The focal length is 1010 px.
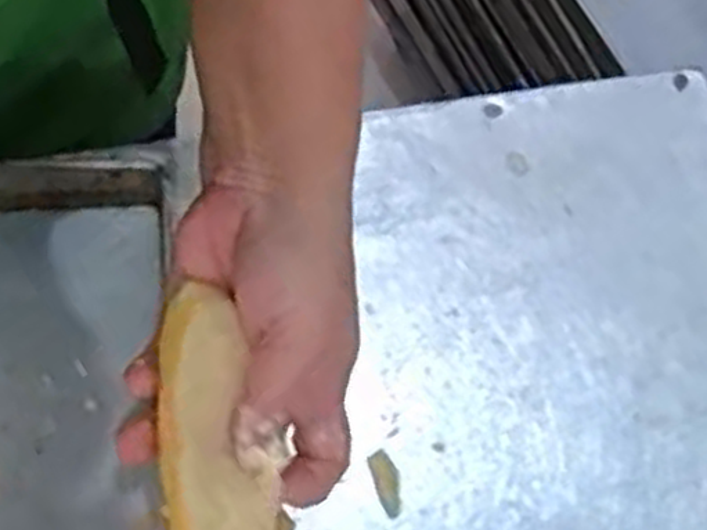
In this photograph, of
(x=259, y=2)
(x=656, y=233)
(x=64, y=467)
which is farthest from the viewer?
(x=656, y=233)

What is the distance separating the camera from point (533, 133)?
633 mm

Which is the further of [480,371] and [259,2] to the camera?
[480,371]

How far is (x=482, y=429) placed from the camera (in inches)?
23.45

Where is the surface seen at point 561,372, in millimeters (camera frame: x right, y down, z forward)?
(117, 61, 607)

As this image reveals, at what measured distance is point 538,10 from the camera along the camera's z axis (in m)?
0.86

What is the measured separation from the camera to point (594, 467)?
0.60 metres

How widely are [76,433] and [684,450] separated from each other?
34.1 centimetres

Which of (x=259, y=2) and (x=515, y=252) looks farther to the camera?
(x=515, y=252)

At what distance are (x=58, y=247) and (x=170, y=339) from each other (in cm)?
24.1

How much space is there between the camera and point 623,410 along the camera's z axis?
0.61m

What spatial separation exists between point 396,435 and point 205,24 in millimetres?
289

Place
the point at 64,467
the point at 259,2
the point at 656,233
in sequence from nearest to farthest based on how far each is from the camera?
1. the point at 259,2
2. the point at 64,467
3. the point at 656,233

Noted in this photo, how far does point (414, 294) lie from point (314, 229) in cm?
23.6

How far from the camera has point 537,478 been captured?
59.7 centimetres

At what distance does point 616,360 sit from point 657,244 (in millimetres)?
75

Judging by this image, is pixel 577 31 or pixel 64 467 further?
pixel 577 31

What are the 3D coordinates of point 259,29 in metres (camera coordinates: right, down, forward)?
(-0.035, -0.089, 0.376)

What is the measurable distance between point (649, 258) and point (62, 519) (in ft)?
1.22

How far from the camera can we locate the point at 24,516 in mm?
555

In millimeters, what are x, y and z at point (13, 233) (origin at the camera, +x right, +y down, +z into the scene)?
(-204, -18, 588)

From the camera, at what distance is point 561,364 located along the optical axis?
0.61m

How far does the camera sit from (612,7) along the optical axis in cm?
88.4
